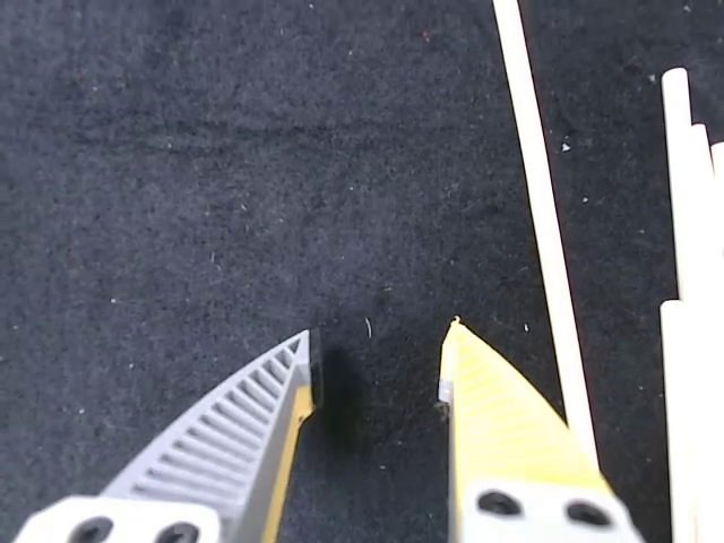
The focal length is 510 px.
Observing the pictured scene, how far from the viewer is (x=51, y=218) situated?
0.14 meters

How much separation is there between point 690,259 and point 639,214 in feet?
0.06

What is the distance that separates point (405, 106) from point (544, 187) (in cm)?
4.5

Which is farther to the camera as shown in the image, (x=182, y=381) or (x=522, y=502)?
(x=182, y=381)

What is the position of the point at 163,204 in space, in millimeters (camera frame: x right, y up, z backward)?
(-54, 18, -139)

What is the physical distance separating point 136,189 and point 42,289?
36 millimetres

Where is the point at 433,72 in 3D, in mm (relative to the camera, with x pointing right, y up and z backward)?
(20, 56, -144)

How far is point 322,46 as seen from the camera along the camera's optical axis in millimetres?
144

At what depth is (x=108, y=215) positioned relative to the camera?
0.453 feet

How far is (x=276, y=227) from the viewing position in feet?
0.46

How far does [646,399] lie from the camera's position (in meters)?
0.14

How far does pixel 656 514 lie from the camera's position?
0.14 metres

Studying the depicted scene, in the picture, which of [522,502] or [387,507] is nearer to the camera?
[522,502]

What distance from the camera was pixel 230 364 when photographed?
0.14 metres

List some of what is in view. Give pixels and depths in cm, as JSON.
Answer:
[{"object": "chopstick", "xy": [543, 204], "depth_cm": 14.1}]

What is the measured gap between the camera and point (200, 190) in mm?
139

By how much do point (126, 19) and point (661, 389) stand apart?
17.9 centimetres
